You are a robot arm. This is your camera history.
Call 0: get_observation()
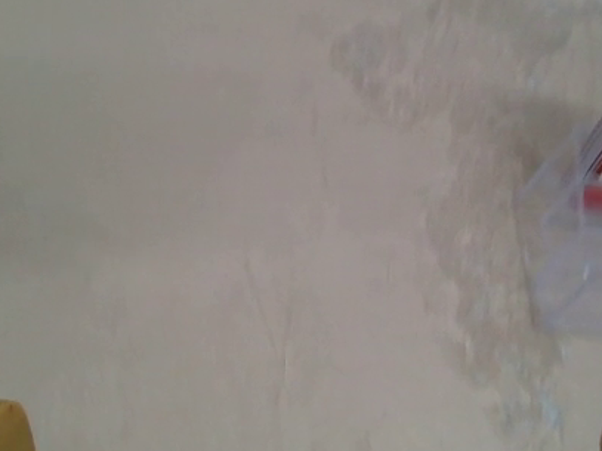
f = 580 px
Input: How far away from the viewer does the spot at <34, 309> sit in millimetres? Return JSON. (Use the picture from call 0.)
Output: {"value_mm": 275}
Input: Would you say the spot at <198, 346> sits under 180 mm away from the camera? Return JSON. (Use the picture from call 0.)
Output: {"value": false}
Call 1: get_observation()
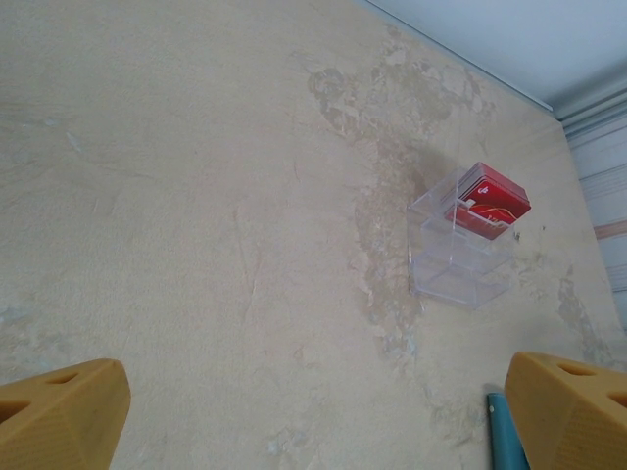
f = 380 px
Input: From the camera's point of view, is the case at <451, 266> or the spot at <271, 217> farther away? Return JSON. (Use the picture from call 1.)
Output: {"value": "case at <451, 266>"}
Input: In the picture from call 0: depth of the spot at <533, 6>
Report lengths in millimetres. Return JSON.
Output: {"value_mm": 501}
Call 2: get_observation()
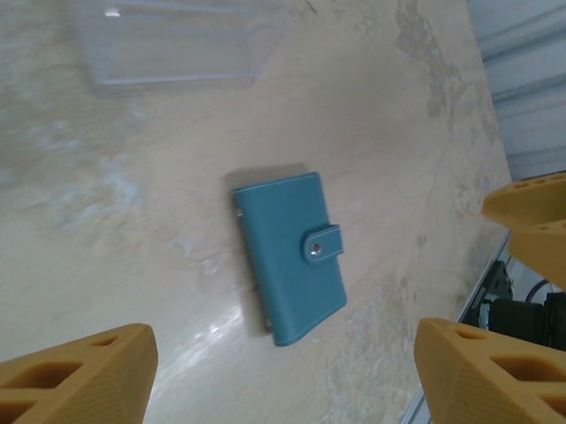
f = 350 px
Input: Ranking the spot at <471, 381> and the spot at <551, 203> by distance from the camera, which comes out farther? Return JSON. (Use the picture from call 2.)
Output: {"value": "spot at <551, 203>"}
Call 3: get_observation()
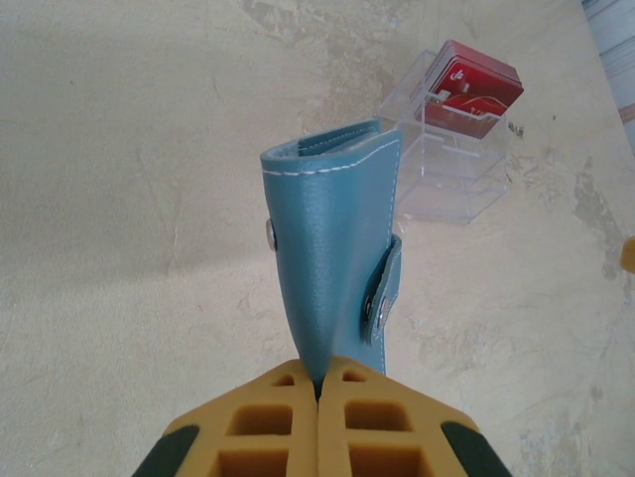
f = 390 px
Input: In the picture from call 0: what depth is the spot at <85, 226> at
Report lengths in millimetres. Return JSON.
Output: {"value_mm": 298}
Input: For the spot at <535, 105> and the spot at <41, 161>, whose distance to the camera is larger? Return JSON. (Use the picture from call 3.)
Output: {"value": "spot at <535, 105>"}
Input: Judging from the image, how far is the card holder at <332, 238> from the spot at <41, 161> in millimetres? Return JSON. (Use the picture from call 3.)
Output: {"value_mm": 208}
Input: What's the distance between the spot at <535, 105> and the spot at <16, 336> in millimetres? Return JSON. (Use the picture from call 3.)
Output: {"value_mm": 577}
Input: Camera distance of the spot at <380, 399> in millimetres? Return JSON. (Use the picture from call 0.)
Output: {"value_mm": 315}
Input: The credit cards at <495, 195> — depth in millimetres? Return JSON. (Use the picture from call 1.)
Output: {"value_mm": 373}
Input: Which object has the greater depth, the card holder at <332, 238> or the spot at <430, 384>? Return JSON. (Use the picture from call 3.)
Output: {"value": "spot at <430, 384>"}
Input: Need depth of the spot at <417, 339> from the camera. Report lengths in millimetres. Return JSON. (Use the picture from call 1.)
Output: {"value_mm": 362}
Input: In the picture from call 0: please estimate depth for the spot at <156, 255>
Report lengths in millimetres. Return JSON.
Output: {"value_mm": 305}
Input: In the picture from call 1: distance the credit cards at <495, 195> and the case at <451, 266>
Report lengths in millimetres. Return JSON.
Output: {"value_mm": 92}
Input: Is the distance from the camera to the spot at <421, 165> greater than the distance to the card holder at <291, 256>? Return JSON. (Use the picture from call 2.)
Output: {"value": true}
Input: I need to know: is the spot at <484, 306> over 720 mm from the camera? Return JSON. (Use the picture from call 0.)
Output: {"value": false}
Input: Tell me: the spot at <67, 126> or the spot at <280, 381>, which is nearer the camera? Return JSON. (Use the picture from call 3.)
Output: {"value": "spot at <280, 381>"}
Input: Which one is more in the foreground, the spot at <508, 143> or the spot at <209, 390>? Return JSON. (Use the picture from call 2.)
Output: {"value": "spot at <209, 390>"}
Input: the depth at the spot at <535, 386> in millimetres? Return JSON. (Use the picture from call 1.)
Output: {"value_mm": 83}
